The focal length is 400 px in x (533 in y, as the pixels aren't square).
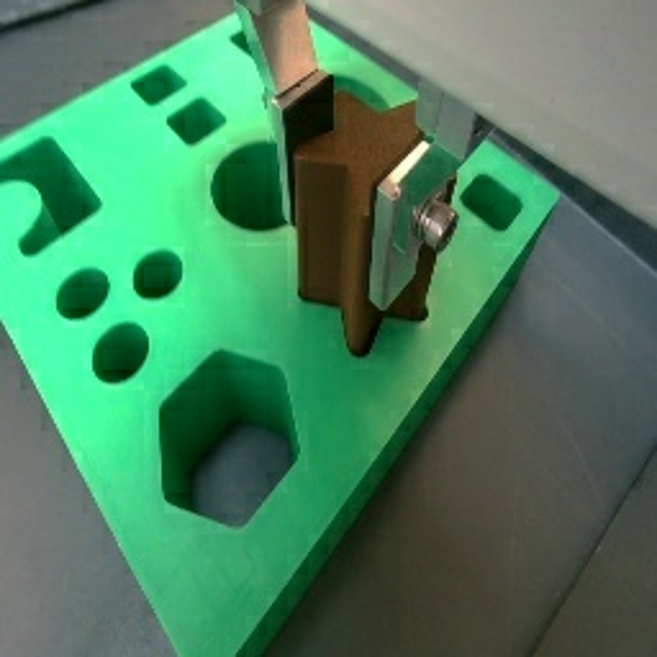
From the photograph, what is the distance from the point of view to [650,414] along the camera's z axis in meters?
0.212

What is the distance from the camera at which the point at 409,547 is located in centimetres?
17.7

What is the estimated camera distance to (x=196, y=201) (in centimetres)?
18.8

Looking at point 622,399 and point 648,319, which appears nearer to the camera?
point 622,399

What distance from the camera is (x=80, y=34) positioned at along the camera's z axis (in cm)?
35.1

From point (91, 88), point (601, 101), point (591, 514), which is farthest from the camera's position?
point (91, 88)

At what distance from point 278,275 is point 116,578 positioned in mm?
117

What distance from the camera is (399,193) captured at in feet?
0.357

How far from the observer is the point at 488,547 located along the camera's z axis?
0.585 feet

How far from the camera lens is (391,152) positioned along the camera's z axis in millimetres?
134

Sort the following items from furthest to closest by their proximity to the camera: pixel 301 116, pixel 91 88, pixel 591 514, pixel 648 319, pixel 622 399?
pixel 91 88 → pixel 648 319 → pixel 622 399 → pixel 591 514 → pixel 301 116

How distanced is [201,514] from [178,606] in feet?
0.209

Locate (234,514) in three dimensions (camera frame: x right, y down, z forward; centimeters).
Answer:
(-3.9, 6.3, 17.9)

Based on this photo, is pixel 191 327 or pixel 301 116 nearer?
pixel 301 116

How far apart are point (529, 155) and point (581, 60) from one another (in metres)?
0.271

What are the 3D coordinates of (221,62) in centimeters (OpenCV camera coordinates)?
(-5.9, -11.9, 23.8)

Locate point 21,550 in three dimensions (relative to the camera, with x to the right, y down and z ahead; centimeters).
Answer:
(-12.8, 7.2, 17.0)

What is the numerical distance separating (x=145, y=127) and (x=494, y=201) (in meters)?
0.190

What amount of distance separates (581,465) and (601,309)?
0.085m

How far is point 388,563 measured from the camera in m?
0.174

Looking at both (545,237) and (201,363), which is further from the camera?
(545,237)

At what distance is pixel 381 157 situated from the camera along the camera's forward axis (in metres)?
0.133

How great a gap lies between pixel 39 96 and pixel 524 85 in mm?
366
